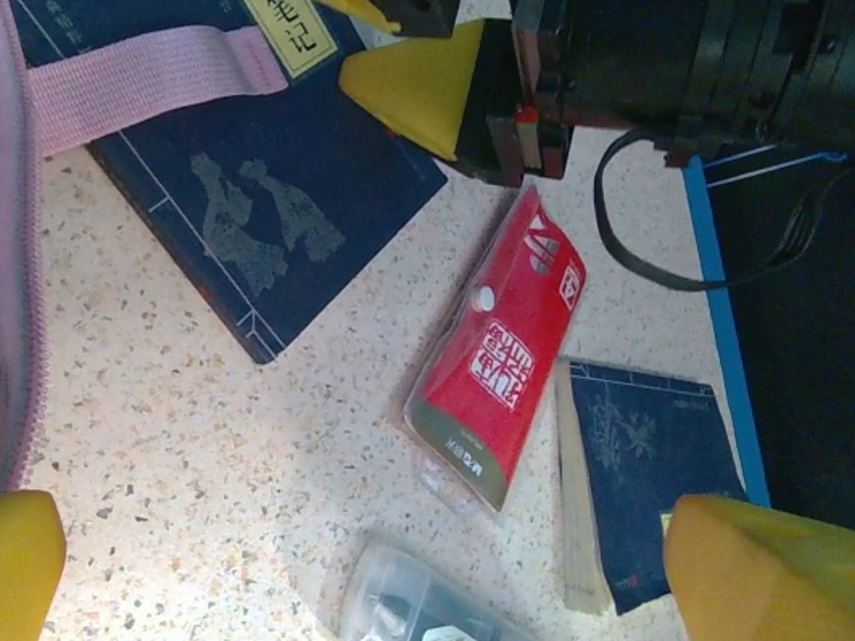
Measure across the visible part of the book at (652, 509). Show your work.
Real size ≈ 12.9 cm
Edge pixels: (646, 373), (656, 597)
Size in the image = sqrt((656 - 646)^2 + (597 - 373)^2) = 224 px
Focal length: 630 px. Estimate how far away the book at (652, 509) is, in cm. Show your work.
Depth = focal length * real size / size in the image = 630 * 12.9 / 224 = 36.3 cm
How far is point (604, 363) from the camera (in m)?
0.389
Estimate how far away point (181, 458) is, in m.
0.210
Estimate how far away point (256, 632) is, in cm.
21.6
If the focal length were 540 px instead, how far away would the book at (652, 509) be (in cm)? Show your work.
Depth = focal length * real size / size in the image = 540 * 12.9 / 224 = 31.1 cm
